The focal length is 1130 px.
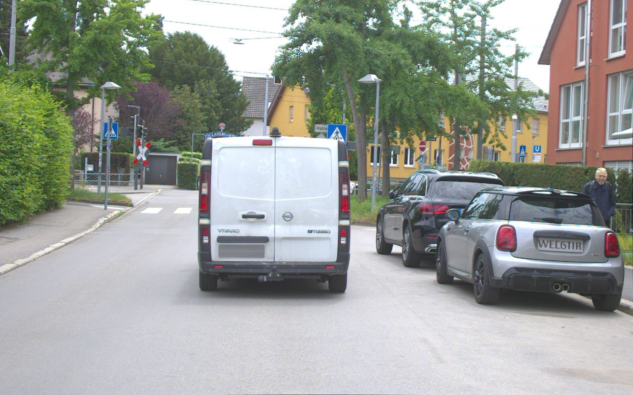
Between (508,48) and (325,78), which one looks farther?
(508,48)

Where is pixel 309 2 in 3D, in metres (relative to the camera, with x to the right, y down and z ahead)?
(-0.14, -5.89, 34.99)

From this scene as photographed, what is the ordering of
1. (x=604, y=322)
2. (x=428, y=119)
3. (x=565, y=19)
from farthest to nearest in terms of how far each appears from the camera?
(x=428, y=119), (x=565, y=19), (x=604, y=322)

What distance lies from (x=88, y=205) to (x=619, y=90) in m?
17.0

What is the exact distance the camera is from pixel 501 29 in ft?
167

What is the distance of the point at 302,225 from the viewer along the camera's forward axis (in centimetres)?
1305

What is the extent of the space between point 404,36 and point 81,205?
46.5 ft

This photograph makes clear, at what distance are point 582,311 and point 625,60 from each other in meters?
22.7

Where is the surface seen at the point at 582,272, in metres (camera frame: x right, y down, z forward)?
(3.10, 0.91, 13.06)

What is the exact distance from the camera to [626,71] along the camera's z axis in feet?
113

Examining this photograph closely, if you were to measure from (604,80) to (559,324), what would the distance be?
2574 cm

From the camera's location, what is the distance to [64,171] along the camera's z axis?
101 ft

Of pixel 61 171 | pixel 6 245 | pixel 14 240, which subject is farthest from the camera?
pixel 61 171

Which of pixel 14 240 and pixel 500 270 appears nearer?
pixel 500 270

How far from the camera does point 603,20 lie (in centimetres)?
3642

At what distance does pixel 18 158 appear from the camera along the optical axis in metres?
25.0

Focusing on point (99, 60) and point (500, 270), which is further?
point (99, 60)

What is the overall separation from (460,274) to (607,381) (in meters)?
6.56

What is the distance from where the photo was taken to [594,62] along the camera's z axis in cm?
3755

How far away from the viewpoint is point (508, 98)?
53.3m

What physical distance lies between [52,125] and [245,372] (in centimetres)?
1924

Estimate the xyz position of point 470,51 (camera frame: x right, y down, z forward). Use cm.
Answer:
(653, -593, 4730)

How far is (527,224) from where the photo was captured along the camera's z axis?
13.2 meters
